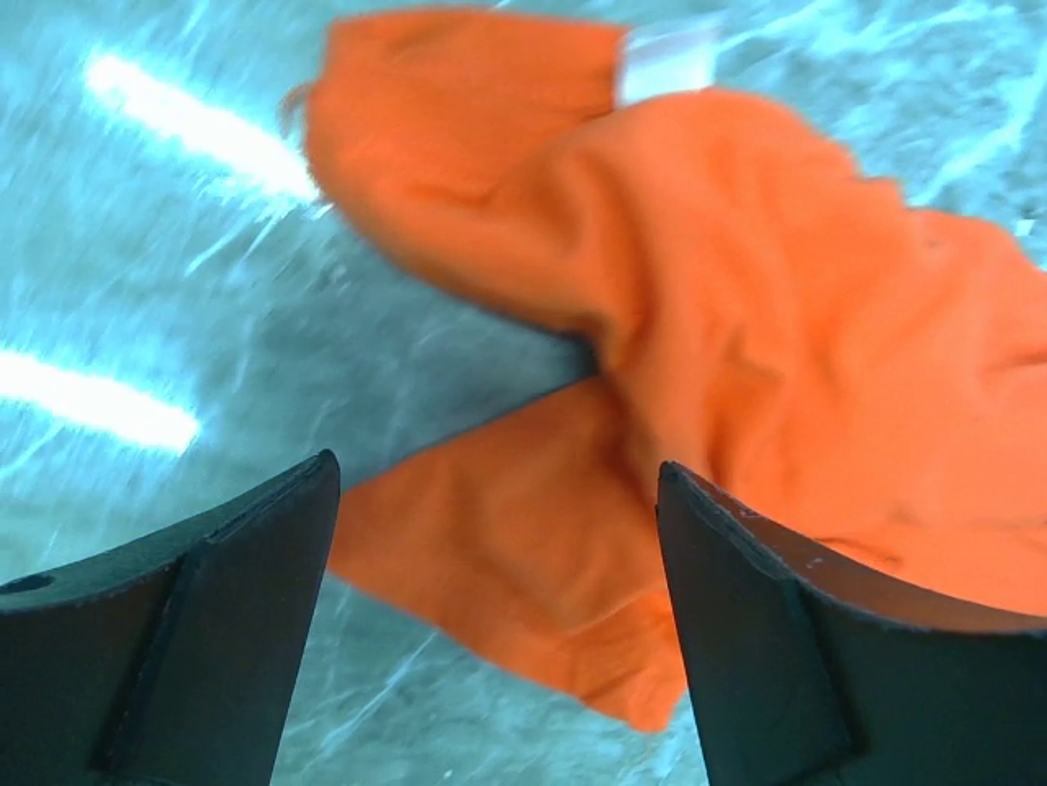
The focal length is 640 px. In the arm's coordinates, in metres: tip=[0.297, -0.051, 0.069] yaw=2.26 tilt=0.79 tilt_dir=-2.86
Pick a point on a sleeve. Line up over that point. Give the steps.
Sleeve: pixel (540, 557)
Where the gripper would land: (434, 422)
Error right in the image ≈ 0.031 m
Error up in the image ≈ -0.044 m
Image right, in the arm's axes = (cos(yaw), sin(yaw)) = (cos(2.26), sin(2.26)) = (-0.636, 0.772)
Image up, in the arm's axes = (-sin(yaw), cos(yaw)) = (-0.772, -0.636)
Move = error right × image right + error up × image up = 0.031 × (-0.636, 0.772) + (-0.044) × (-0.772, -0.636) = (0.014, 0.052) m
Goal = tip + move = (0.297, -0.051) + (0.014, 0.052) = (0.311, 0.001) m
Length of the move = √(0.014² + 0.052²) = 0.054 m
Lined up before the move (within 0.02 m)? 0.054 ≥ 0.02, so no
